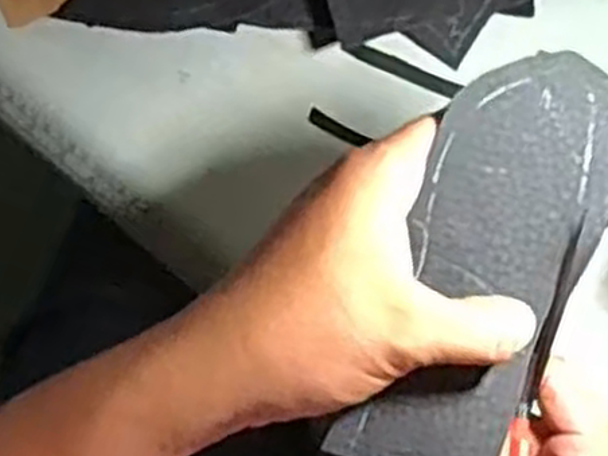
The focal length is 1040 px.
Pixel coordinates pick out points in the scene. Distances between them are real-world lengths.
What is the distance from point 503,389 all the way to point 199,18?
0.311 metres

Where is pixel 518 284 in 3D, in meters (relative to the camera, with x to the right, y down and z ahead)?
(0.083, 0.022, 0.400)

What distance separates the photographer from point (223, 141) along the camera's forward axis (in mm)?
606

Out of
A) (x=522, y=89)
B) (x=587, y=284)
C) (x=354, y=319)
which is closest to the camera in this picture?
(x=354, y=319)

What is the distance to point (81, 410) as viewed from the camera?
36.2 cm

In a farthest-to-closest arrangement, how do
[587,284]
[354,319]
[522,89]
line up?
1. [587,284]
2. [522,89]
3. [354,319]

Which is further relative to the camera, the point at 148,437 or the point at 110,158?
the point at 110,158

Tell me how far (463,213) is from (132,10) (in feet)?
0.944

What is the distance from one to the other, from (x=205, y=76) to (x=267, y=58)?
0.124ft

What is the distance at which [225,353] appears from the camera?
1.165ft

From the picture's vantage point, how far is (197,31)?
0.610 m

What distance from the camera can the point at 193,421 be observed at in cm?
36.1

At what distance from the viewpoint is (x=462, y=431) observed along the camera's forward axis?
1.256ft

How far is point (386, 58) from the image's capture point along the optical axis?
23.06 inches

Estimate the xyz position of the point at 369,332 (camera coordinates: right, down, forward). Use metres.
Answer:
(0.022, 0.036, 0.356)

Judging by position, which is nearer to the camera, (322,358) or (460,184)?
(322,358)

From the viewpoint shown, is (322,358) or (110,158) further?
(110,158)

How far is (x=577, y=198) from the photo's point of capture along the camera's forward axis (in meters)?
0.399

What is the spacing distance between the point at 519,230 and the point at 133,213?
0.905 feet

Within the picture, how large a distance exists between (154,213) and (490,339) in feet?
0.942

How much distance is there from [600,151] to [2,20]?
0.386 metres

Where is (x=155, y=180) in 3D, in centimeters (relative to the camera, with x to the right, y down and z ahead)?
(-8.6, -2.7, 60.5)

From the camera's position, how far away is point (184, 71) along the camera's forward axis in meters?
0.608
